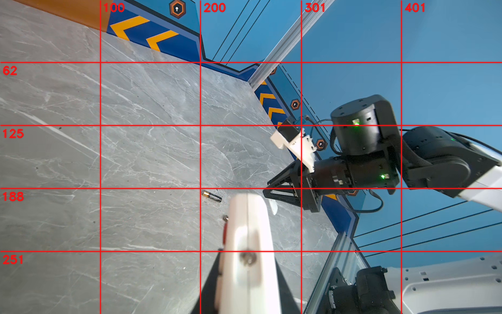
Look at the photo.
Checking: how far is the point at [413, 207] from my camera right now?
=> 60.7 centimetres
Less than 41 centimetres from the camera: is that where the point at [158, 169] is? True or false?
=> true
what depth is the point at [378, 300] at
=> 37.3 centimetres
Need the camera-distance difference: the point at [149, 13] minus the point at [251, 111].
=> -27.2 centimetres
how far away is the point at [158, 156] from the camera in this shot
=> 33.7 centimetres
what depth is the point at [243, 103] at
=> 69.7 centimetres
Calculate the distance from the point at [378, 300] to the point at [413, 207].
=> 37.5 centimetres
